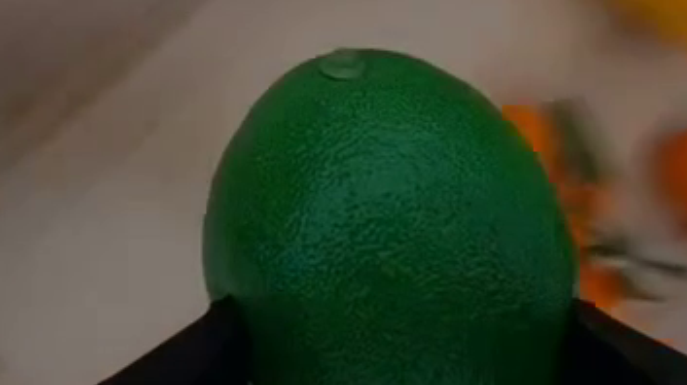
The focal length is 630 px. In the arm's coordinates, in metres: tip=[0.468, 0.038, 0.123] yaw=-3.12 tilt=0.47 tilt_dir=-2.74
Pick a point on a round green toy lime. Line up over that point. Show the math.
Round green toy lime: at (386, 269)
Spot straight below the gripper: (409, 336)
Offset right in the picture: about -0.012 m
Offset up in the picture: about 0.016 m
Picture right, in the arm's axes = (cos(yaw), sin(yaw)) = (cos(-3.12), sin(-3.12)) = (-1.000, -0.022)
Picture up, in the arm's axes = (-sin(yaw), cos(yaw)) = (0.022, -1.000)
Move = offset right * picture right + offset up * picture up = -0.012 * (-1.000, -0.022) + 0.016 * (0.022, -1.000) = (0.012, -0.016) m
Goal = tip + move = (0.468, 0.038) + (0.012, -0.016) = (0.480, 0.022) m
Length of the move = sqrt(0.012^2 + (-0.016)^2) = 0.02000 m
Lined up before moving (within 0.02 m)? 0.02000 >= 0.02, so no
